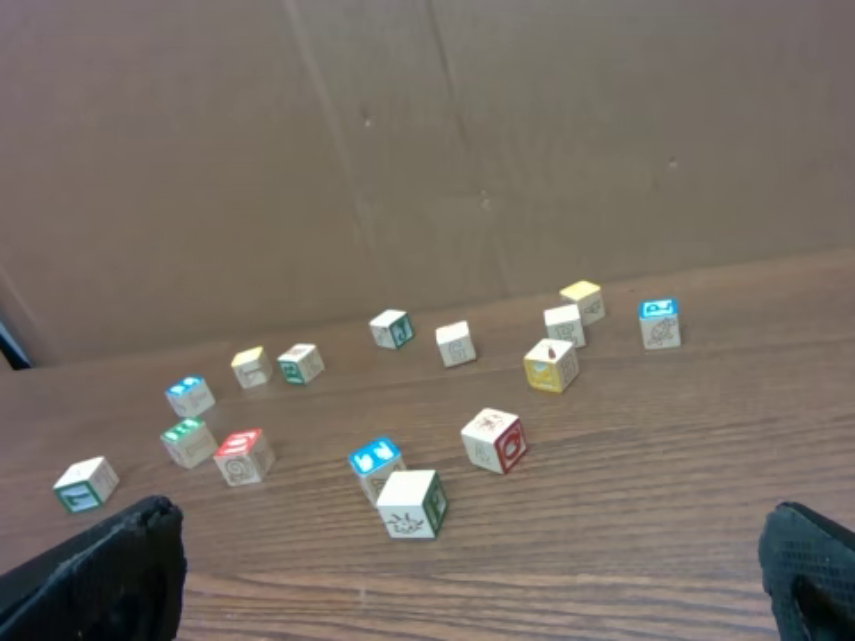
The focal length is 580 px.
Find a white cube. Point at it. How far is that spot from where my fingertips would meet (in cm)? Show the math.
Where the fingertips would meet: at (485, 530), depth ≈ 9.5 cm
White cube: at (86, 486), depth ≈ 47.3 cm
Ahead = object depth - fingertip depth = 47.3 - 9.5 = 37.8 cm
Right of the fingertips ≈ -33.0 cm
Down from the fingertips ≈ 10.5 cm
Straight-line distance = sqrt(ahead^2 + right^2 + down^2) = sqrt(37.8^2 + (-33.0)^2 + 10.5^2) = 51.3 cm
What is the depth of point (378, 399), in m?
0.524
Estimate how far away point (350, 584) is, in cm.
33.7
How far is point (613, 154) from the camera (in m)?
0.565
